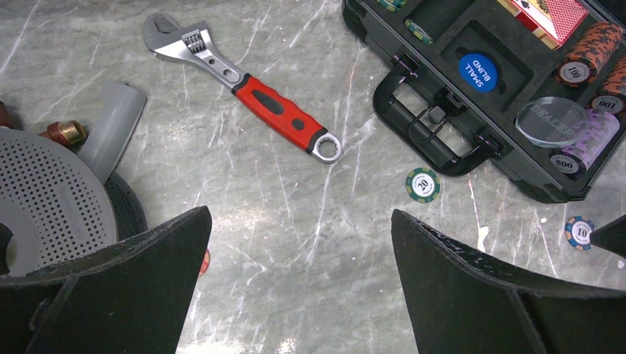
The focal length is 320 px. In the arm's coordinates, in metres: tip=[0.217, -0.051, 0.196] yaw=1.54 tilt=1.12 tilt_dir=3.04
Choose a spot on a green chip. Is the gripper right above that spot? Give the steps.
Green chip: pixel (422, 181)
Going straight down, the gripper lands at: (280, 235)
Error right in the image ≈ 0.157 m
Error up in the image ≈ 0.063 m
Image right, in the arm's axes = (cos(yaw), sin(yaw)) = (cos(1.54), sin(1.54)) = (0.031, 1.000)
Image up, in the arm's axes = (-sin(yaw), cos(yaw)) = (-1.000, 0.031)
Move = error right × image right + error up × image up = 0.157 × (0.031, 1.000) + 0.063 × (-1.000, 0.031) = (-0.058, 0.159) m
New position = tip + move = (0.217, -0.051) + (-0.058, 0.159) = (0.159, 0.108) m
Length of the move = √((-0.058)² + 0.159²) = 0.169 m
Lined up (within 0.02 m)? 0.169 ≥ 0.02, so no
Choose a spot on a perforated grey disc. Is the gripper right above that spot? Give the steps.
Perforated grey disc: pixel (57, 217)
Going straight down, the gripper lands at: (280, 235)
Error right in the image ≈ -0.178 m
Error up in the image ≈ 0.008 m
Image right, in the arm's axes = (cos(yaw), sin(yaw)) = (cos(1.54), sin(1.54)) = (0.031, 1.000)
Image up, in the arm's axes = (-sin(yaw), cos(yaw)) = (-1.000, 0.031)
Move = error right × image right + error up × image up = -0.178 × (0.031, 1.000) + 0.008 × (-1.000, 0.031) = (-0.014, -0.178) m
New position = tip + move = (0.217, -0.051) + (-0.014, -0.178) = (0.203, -0.229) m
Length of the move = √((-0.014)² + (-0.178)²) = 0.179 m
Lined up (within 0.02 m)? 0.179 ≥ 0.02, so no
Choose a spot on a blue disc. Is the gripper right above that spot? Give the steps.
Blue disc: pixel (477, 68)
Going straight down, the gripper lands at: (280, 235)
Error right in the image ≈ 0.210 m
Error up in the image ≈ 0.187 m
Image right, in the arm's axes = (cos(yaw), sin(yaw)) = (cos(1.54), sin(1.54)) = (0.031, 1.000)
Image up, in the arm's axes = (-sin(yaw), cos(yaw)) = (-1.000, 0.031)
Move = error right × image right + error up × image up = 0.210 × (0.031, 1.000) + 0.187 × (-1.000, 0.031) = (-0.180, 0.216) m
New position = tip + move = (0.217, -0.051) + (-0.180, 0.216) = (0.037, 0.165) m
Length of the move = √((-0.180)² + 0.216²) = 0.281 m
Lined up (within 0.02 m)? 0.281 ≥ 0.02, so no
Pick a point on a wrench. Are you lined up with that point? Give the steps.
Wrench: pixel (179, 44)
Going straight down, the gripper lands at: (280, 235)
Error right in the image ≈ -0.117 m
Error up in the image ≈ 0.198 m
Image right, in the arm's axes = (cos(yaw), sin(yaw)) = (cos(1.54), sin(1.54)) = (0.031, 1.000)
Image up, in the arm's axes = (-sin(yaw), cos(yaw)) = (-1.000, 0.031)
Move = error right × image right + error up × image up = -0.117 × (0.031, 1.000) + 0.198 × (-1.000, 0.031) = (-0.202, -0.111) m
New position = tip + move = (0.217, -0.051) + (-0.202, -0.111) = (0.015, -0.162) m
Length of the move = √((-0.202)² + (-0.111)²) = 0.230 m
Lined up (within 0.02 m)? 0.230 ≥ 0.02, so no
